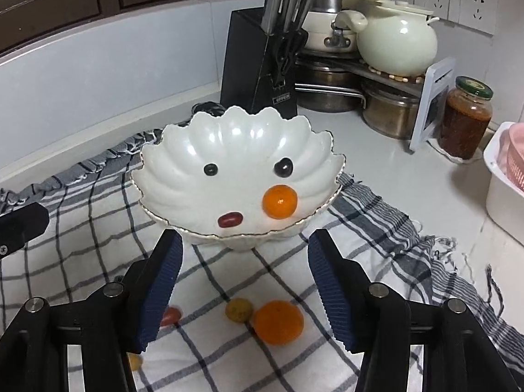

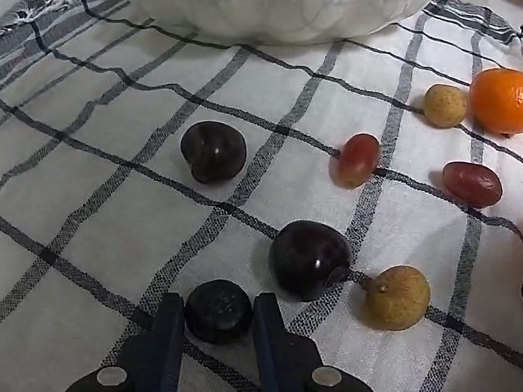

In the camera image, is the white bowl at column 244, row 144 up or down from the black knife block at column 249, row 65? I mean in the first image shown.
Down.
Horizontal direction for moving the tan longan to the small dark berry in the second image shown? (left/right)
Left.
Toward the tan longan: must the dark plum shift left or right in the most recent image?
Right.
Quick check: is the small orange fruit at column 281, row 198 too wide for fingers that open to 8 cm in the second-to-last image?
No.
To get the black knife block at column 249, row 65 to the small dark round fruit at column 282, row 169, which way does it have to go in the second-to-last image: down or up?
Down.
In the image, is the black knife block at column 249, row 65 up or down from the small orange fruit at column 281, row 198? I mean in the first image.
Up.
